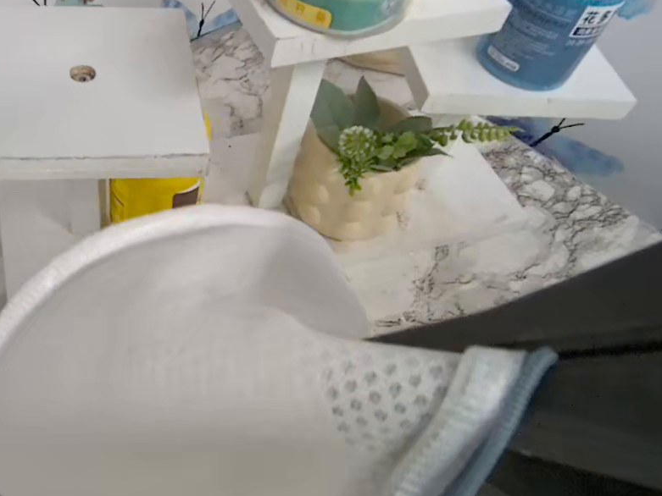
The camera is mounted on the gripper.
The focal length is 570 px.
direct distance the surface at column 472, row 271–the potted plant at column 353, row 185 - 162 mm
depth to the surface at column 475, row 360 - 109 mm
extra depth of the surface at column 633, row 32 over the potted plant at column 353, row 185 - 195 mm
